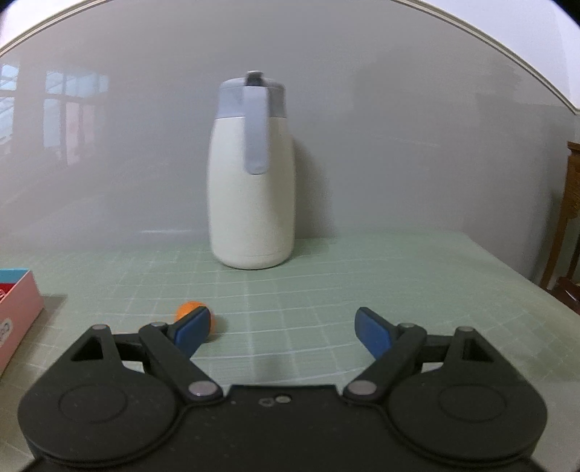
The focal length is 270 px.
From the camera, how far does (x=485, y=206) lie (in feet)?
1.75

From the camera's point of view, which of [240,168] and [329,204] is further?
[329,204]

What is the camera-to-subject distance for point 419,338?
8.0 centimetres

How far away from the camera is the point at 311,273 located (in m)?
0.37

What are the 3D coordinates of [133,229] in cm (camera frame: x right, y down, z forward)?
(-28.1, -3.4, 44.8)

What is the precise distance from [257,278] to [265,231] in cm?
6.3

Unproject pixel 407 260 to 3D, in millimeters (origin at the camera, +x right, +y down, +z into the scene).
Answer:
(205, 21, 414)

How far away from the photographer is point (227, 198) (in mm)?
338

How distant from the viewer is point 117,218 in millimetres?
436

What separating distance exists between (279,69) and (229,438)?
0.48 metres

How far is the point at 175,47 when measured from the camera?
1.127 feet

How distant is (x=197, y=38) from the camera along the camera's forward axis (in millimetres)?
344

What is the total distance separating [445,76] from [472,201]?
297 mm

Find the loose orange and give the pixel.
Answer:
[189, 309]

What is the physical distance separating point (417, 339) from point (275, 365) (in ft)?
0.53

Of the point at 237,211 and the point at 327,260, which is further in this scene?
the point at 327,260

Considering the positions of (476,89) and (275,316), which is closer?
(275,316)

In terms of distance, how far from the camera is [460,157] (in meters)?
0.48
